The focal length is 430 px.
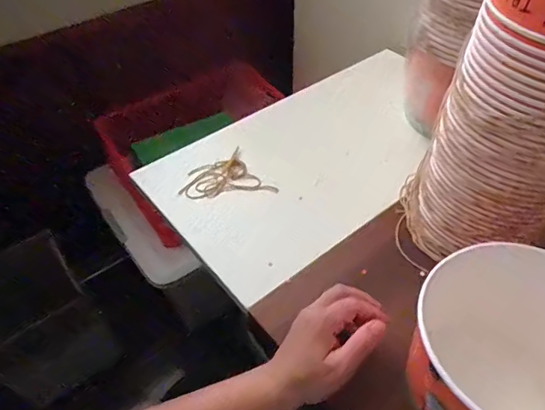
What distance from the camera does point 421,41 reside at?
61.6 centimetres

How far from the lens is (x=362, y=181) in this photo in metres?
0.663

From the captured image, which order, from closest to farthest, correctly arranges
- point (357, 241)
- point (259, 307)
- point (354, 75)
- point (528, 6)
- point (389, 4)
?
point (528, 6) → point (259, 307) → point (357, 241) → point (354, 75) → point (389, 4)

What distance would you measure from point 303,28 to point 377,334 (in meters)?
1.058

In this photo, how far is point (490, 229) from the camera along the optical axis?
47.1 centimetres

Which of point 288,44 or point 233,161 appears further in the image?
point 288,44

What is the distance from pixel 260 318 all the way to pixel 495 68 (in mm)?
345

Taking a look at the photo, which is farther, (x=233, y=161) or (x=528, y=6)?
(x=233, y=161)

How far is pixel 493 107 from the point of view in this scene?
15.86 inches

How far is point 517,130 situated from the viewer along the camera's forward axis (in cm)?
39.5

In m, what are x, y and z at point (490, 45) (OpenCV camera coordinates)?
(0.196, -0.144, 0.392)

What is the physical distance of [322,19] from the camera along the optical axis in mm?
1258

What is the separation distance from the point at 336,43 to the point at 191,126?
1.789ft

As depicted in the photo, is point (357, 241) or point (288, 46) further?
point (288, 46)

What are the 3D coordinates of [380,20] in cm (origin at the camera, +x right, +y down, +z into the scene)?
(31.9, -54.7, 129.1)

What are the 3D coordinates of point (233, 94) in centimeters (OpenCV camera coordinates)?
(-10.4, -29.3, 115.4)

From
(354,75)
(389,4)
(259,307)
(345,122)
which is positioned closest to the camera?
(259,307)

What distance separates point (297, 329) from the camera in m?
0.415

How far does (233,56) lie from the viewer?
3.786 feet

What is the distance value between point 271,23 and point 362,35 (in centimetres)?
31.0

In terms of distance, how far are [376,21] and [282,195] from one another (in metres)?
0.912

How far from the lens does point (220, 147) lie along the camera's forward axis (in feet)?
2.138

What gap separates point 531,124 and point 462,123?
68 millimetres
